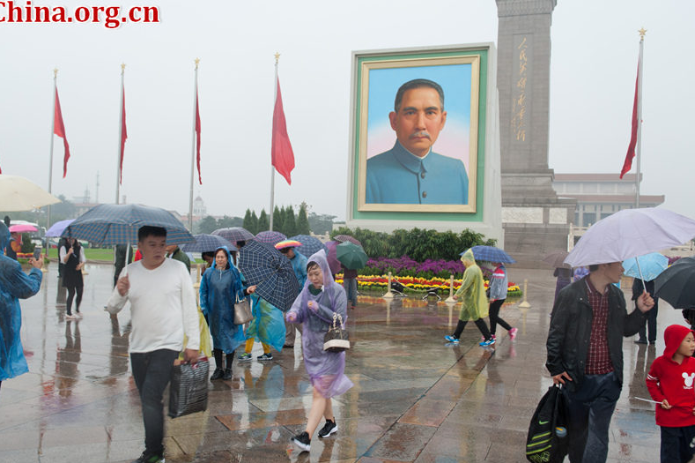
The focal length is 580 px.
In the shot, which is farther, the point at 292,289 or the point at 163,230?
the point at 292,289

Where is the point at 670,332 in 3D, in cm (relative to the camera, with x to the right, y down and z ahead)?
(215, 67, 384)

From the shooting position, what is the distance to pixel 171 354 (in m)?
4.00

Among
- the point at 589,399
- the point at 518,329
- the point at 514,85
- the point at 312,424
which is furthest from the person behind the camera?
the point at 514,85

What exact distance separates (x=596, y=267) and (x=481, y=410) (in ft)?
7.61

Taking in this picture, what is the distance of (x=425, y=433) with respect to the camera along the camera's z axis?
4.88 metres

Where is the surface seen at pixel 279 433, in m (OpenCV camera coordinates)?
(-0.56, 1.67, 4.84)

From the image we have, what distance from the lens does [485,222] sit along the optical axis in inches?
762

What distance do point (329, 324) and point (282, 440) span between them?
0.99m

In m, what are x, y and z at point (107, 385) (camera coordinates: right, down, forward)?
(-2.57, 1.65, 6.30)

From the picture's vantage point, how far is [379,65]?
20479 mm

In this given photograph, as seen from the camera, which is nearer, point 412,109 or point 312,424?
point 312,424

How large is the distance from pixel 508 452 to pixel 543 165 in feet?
128

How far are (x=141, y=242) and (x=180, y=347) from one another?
2.51 ft

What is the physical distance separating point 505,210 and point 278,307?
36095 mm

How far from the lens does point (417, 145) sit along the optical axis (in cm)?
1979

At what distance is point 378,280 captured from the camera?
17849 millimetres

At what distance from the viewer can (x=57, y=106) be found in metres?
24.1

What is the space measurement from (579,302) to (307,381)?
371cm

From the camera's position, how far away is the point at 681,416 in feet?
12.3

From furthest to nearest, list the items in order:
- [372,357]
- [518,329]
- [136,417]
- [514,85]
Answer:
[514,85]
[518,329]
[372,357]
[136,417]

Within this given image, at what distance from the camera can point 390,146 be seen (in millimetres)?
20184

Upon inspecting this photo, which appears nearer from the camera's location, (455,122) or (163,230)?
(163,230)
